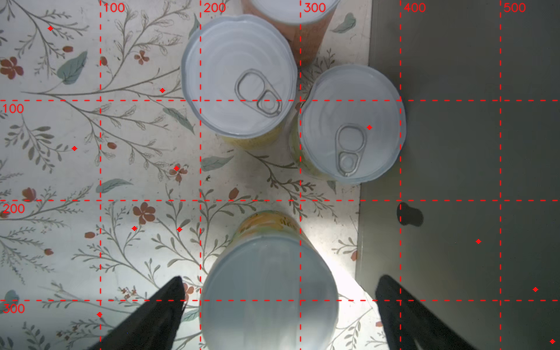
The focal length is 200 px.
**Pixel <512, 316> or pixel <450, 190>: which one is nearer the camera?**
In this photo, of pixel <512, 316> and pixel <450, 190>, the one closer to the camera is pixel <512, 316>.

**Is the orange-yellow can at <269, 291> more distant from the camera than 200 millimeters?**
no

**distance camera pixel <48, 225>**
The estimated depth of pixel <48, 225> from the camera is 175 millimeters.

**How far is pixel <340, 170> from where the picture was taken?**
Pixel <340, 170> sits 133 millimeters from the camera.

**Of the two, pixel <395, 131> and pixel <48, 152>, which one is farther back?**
For pixel <395, 131> versus pixel <48, 152>, the deeper object is pixel <48, 152>.

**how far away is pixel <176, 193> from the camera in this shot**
Pixel <176, 193> lies at roughly 183 millimeters from the camera.

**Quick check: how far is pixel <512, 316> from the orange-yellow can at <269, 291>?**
A straight line from pixel <512, 316> to the orange-yellow can at <269, 291> would be 101 millimeters long.

